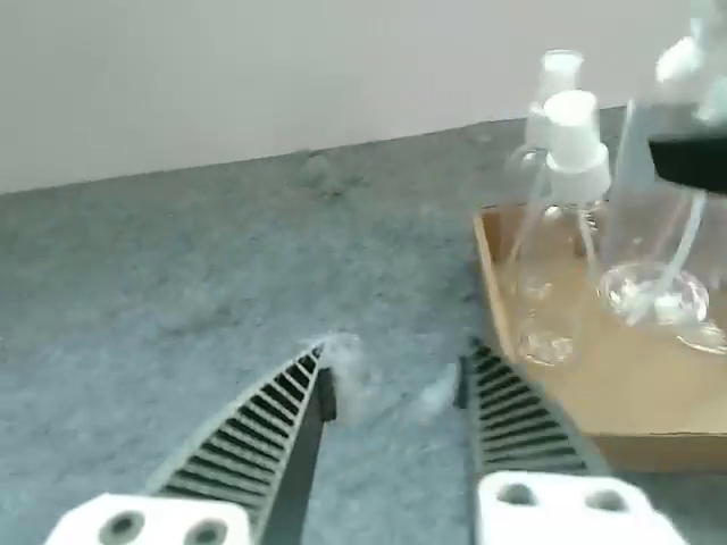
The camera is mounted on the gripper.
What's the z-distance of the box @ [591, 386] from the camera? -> around 26.7cm
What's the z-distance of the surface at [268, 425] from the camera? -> around 10.0cm
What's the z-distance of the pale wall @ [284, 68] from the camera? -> around 44.5cm
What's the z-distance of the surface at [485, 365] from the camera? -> around 11.3cm
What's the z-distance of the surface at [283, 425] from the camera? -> around 10.1cm
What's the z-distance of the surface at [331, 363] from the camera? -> around 12.6cm
